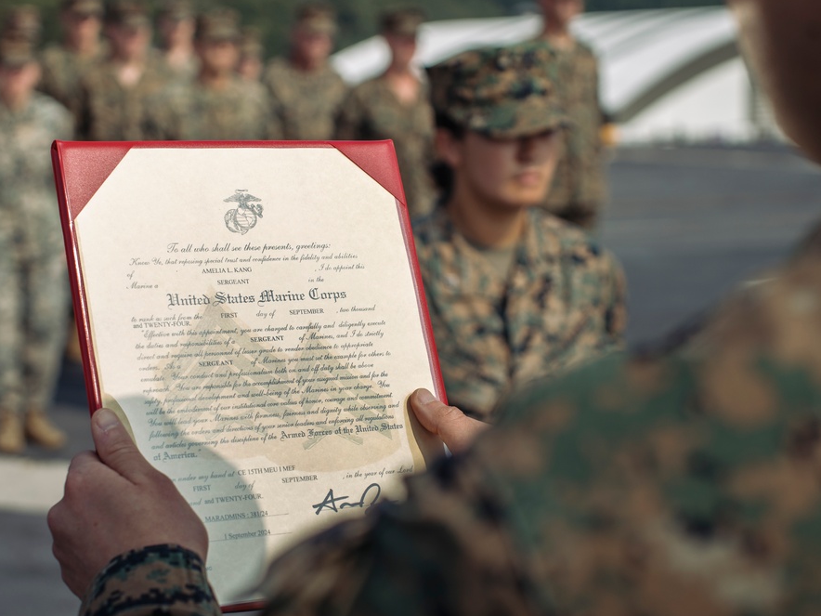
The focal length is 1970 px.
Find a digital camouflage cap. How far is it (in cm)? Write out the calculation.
Position in the image: (500, 91)
Opposite edges: (431, 89), (557, 93)
Size in the image = sqrt((557 - 431)^2 + (93 - 89)^2) = 126 px
Physical size ≈ 22.0 cm
Distance = focal length * physical size / size in the image = 1970 * 22.0 / 126 = 344.0 cm
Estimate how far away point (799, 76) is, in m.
1.65
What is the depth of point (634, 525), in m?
1.61
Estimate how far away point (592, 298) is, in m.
3.33
